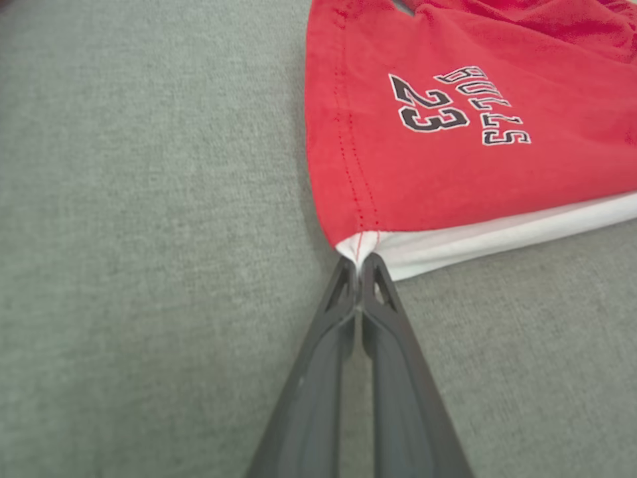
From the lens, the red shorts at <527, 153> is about 127 millimetres away.
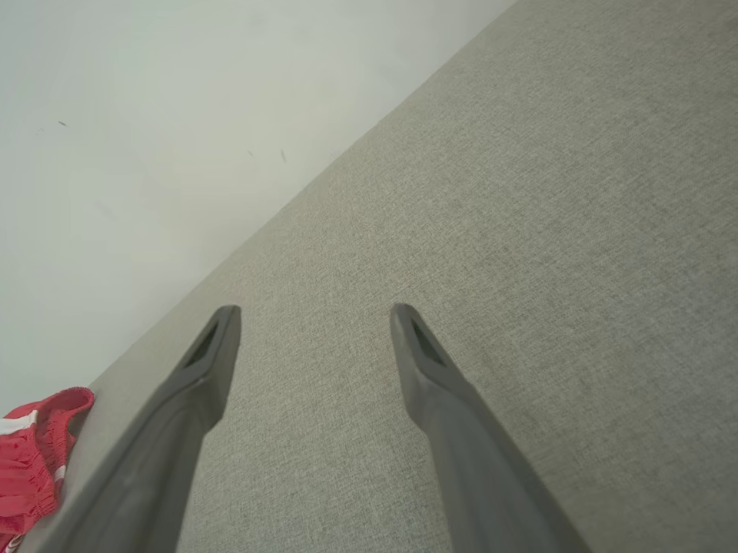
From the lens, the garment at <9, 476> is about 352 millimetres away.
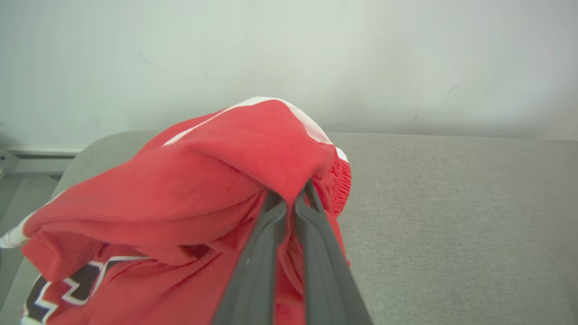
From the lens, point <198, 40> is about 332 millimetres away.
